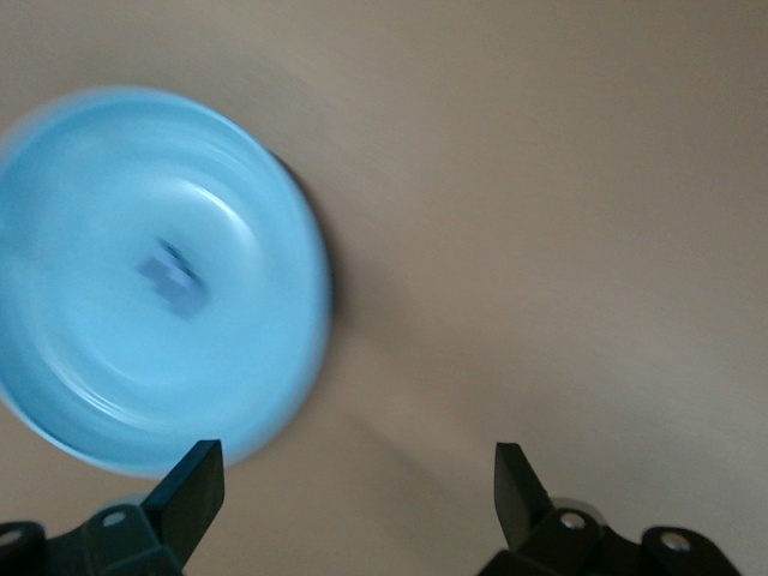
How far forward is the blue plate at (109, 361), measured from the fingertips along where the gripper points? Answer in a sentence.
For the fingertips to be even with the blue plate at (109, 361), the arm must advance 10.2 centimeters.
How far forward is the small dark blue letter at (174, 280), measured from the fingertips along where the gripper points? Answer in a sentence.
For the fingertips to be even with the small dark blue letter at (174, 280), the arm must advance 9.6 centimeters.
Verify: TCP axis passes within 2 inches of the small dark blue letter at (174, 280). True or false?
false
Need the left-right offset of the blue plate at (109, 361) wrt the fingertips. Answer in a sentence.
The sideways correction needed to align the end effector with the blue plate at (109, 361) is 14.9 centimeters to the left.
